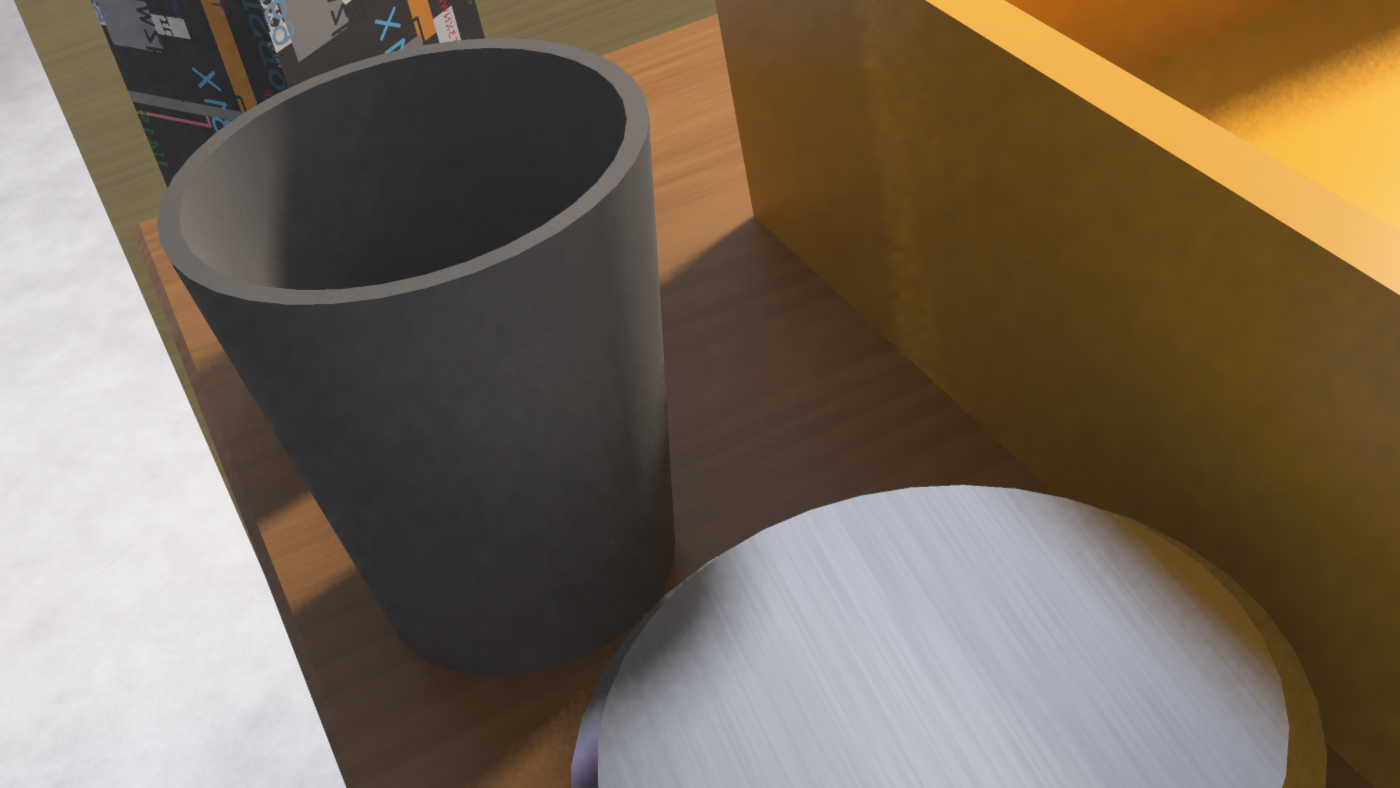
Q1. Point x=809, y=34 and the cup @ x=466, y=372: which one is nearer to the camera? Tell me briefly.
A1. I'd say the cup @ x=466, y=372.

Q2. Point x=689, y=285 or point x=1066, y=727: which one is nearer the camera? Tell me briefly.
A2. Point x=1066, y=727 is closer to the camera.

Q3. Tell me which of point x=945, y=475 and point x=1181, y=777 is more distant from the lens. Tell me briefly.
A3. Point x=945, y=475 is farther.

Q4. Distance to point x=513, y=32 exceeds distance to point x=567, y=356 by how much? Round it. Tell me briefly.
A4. I'd say 0.46 meters.

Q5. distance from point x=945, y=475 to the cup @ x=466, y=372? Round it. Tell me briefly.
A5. It comes to 0.09 meters.

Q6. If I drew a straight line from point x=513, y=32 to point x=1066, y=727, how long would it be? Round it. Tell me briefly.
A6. About 0.53 meters.

